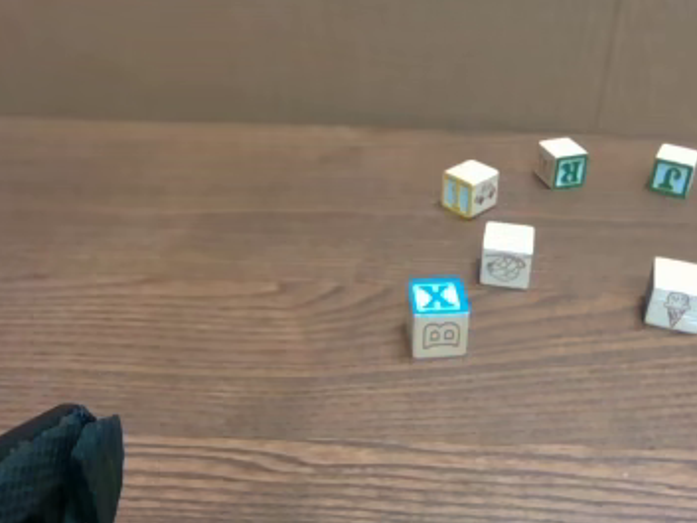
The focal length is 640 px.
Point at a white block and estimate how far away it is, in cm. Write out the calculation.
Location: (506, 237)
Edges: (503, 287), (511, 226)
Apparent size = √((511 − 503)² + (287 − 226)²) = 62 px
Physical size ≈ 3.8 cm
Distance from the camera = focal length × physical size / apparent size = 640 × 3.8 / 62 = 39.2 cm
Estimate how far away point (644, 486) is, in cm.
28.1
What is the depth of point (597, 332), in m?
0.369
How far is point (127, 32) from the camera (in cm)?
60.5
